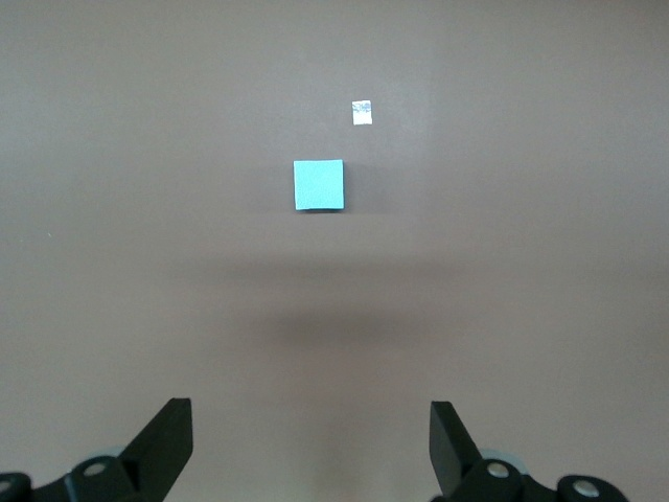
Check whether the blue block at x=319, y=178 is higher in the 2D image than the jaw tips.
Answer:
Yes.
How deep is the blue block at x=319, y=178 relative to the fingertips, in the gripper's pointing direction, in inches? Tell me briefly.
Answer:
Approximately 14.1 inches.
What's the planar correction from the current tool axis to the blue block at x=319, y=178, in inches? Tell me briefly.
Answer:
You'd move 0.5 inches to the left and 5.1 inches up.
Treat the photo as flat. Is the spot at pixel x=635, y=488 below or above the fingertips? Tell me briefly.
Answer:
In the photo, the spot at pixel x=635, y=488 is below the fingertips.
